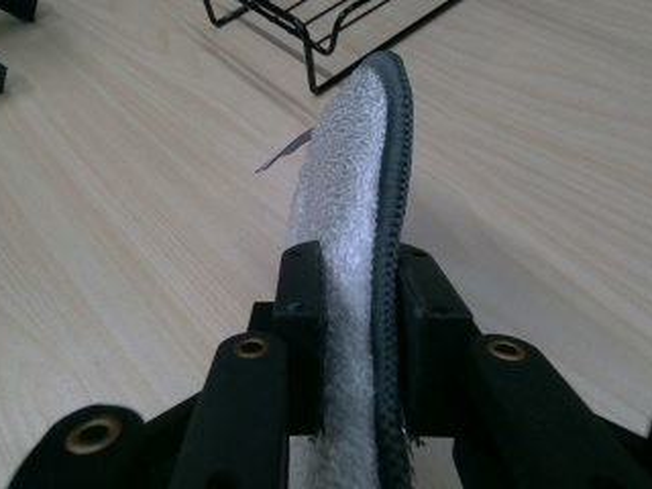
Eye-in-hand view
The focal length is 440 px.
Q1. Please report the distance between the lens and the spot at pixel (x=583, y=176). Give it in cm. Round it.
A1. The spot at pixel (x=583, y=176) sits about 22cm away.

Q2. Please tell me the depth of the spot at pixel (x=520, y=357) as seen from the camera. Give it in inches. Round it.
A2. I'd estimate 3in.

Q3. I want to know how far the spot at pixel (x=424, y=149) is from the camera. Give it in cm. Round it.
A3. The spot at pixel (x=424, y=149) sits about 23cm away.

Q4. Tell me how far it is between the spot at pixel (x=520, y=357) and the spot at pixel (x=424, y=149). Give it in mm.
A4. approx 177mm

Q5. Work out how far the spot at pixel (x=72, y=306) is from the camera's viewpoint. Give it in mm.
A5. 198mm from the camera.

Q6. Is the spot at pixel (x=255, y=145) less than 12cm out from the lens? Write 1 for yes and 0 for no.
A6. 0

